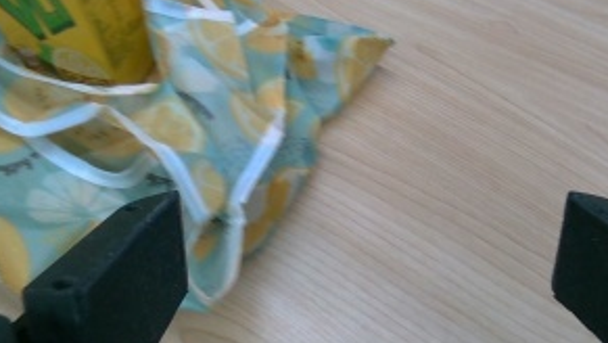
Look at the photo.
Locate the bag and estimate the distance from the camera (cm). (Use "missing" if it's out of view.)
(99, 153), 21.3 centimetres

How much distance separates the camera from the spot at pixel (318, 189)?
Its depth is about 23.5 centimetres.

